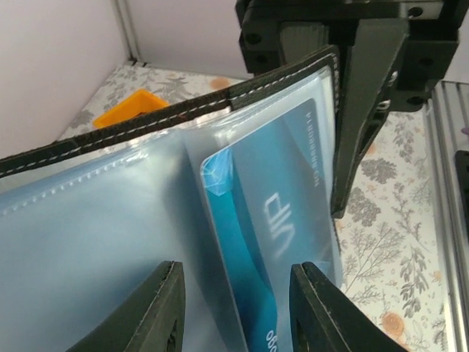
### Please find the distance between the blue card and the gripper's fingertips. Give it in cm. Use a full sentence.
The Euclidean distance from the gripper fingertips to the blue card is 3.0 centimetres.

